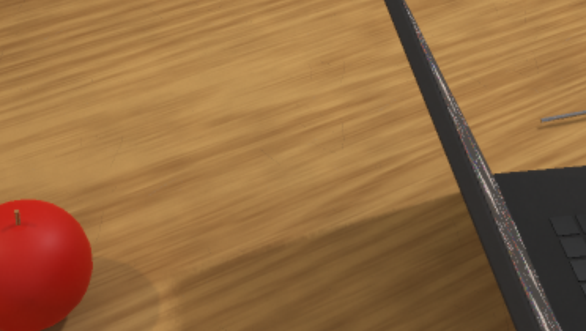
more distant: the spot at pixel (35, 71) or the spot at pixel (44, 223): the spot at pixel (35, 71)
depth of the spot at pixel (508, 284): 424 millimeters
the spot at pixel (411, 89) depth: 820 millimeters
the spot at pixel (27, 268) depth value: 595 millimeters
more remote of the spot at pixel (59, 303) and the spot at pixel (87, 46): the spot at pixel (87, 46)
real distance the spot at pixel (87, 46) to the spot at pixel (59, 303): 279 millimeters
